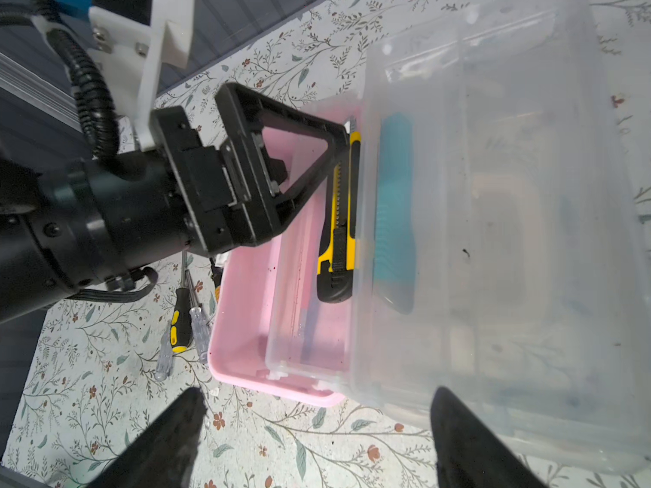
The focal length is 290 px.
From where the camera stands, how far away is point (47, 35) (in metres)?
0.128

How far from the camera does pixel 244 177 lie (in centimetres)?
13.5

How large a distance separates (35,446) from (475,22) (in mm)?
815

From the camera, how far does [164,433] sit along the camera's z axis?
73mm

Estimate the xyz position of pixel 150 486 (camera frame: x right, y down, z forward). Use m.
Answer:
(-0.040, 0.052, 0.066)

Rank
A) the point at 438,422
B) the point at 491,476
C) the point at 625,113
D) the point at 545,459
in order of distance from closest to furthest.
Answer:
the point at 491,476 → the point at 438,422 → the point at 545,459 → the point at 625,113

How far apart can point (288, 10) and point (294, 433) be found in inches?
25.13

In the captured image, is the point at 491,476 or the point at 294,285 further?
the point at 294,285

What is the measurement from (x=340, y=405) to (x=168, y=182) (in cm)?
24.5

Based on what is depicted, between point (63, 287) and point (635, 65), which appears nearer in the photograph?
point (63, 287)

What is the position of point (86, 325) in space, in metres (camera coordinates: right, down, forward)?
(-0.441, 0.140, 0.522)

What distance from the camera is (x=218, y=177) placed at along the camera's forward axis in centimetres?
13.6

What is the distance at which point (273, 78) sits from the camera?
1.572ft

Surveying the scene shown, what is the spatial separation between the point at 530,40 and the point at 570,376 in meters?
0.219

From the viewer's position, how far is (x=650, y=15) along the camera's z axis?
26.1 centimetres

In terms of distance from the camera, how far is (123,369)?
0.443 m

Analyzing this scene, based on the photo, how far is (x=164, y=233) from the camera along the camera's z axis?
0.148 m

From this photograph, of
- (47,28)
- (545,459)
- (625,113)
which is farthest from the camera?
(625,113)

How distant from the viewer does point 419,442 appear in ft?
0.815

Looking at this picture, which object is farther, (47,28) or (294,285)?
(294,285)

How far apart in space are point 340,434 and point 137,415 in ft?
1.018

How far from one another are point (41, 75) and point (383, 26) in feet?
2.598

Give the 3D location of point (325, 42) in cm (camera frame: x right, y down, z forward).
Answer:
(-0.1, -29.5, 44.7)
